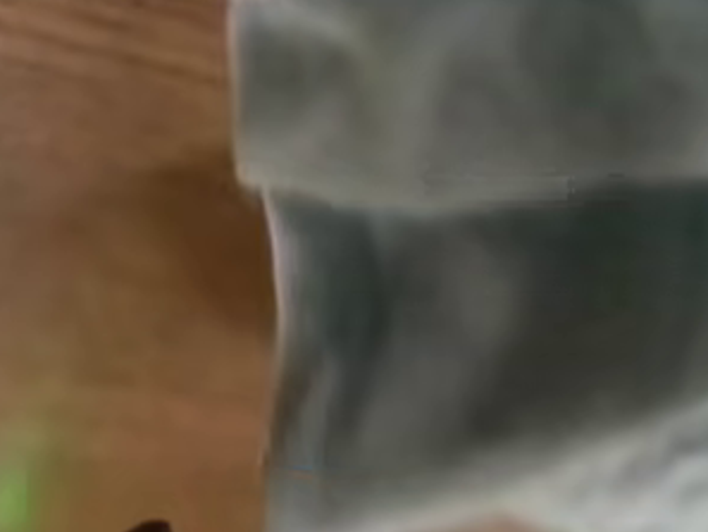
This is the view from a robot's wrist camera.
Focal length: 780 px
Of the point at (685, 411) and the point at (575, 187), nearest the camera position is the point at (575, 187).
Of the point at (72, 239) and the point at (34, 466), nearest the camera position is the point at (72, 239).
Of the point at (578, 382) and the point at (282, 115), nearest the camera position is the point at (282, 115).
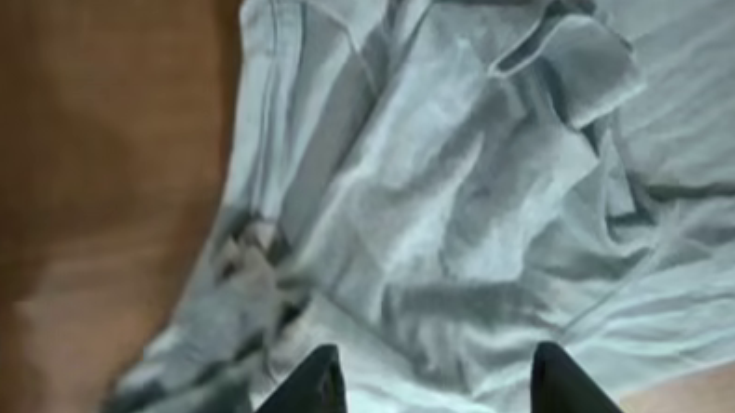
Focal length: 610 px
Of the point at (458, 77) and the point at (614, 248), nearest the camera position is the point at (458, 77).
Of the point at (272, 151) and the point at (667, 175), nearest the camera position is the point at (272, 151).
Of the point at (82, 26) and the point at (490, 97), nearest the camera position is the point at (82, 26).
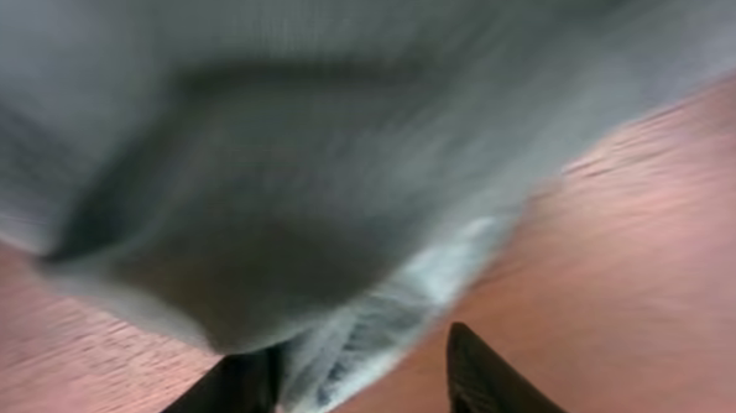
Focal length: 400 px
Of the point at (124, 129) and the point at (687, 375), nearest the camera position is the point at (124, 129).
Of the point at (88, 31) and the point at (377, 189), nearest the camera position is the point at (88, 31).
